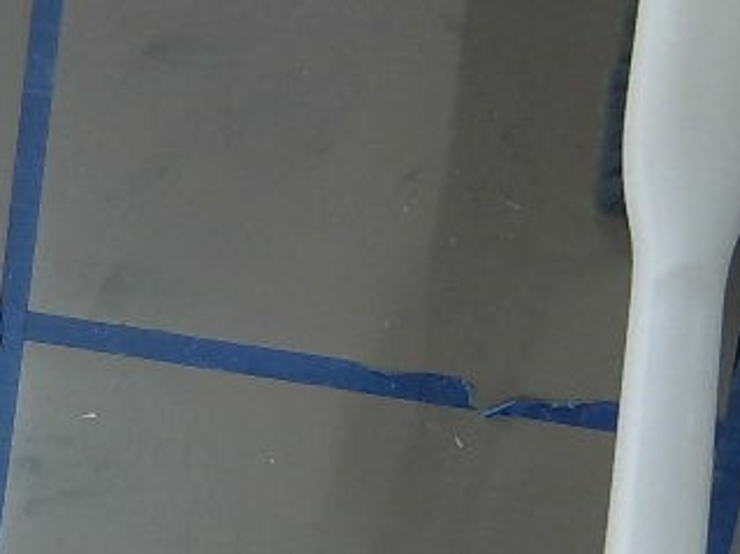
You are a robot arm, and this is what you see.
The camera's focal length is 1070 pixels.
> How far is the point at <149, 446> from me, looking through this camera, in m?
0.35
> dist the point at <149, 446> to the point at <474, 130>, in m?
0.15
> please estimate depth for the point at <117, 534>
Use m.
0.35
> The point at <543, 91> vs the point at <655, 418>: is the first one farther from the camera?
Yes.
